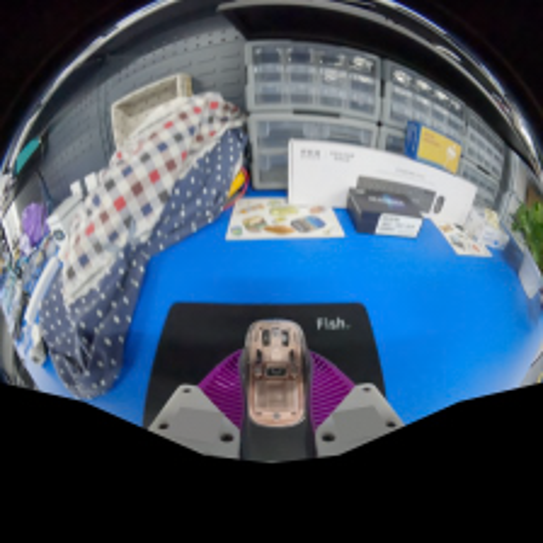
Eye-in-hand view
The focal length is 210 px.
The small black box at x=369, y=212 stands 55 mm high.
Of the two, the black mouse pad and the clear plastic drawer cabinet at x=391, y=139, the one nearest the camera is the black mouse pad.
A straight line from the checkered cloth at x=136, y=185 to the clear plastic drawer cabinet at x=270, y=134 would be 286 mm long.
